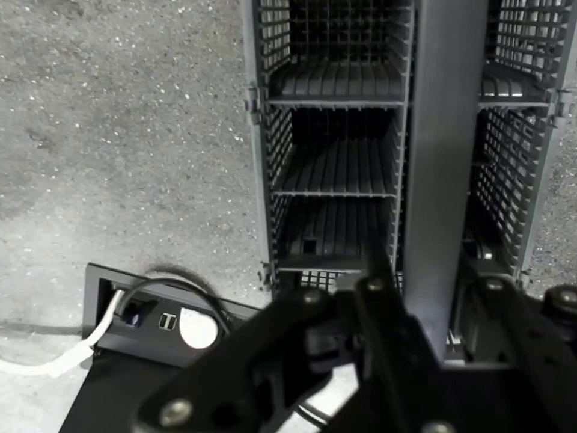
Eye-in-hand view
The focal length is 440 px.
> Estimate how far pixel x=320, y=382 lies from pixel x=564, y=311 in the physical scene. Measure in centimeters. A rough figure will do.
The distance is about 7 cm.
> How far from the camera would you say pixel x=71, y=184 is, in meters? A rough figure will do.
About 0.40 m.
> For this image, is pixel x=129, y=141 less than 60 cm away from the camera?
Yes.
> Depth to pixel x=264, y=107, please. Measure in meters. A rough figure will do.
Close to 0.23 m.
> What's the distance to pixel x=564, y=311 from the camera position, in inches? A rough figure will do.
Close to 4 in.
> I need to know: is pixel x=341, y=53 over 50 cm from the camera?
No.
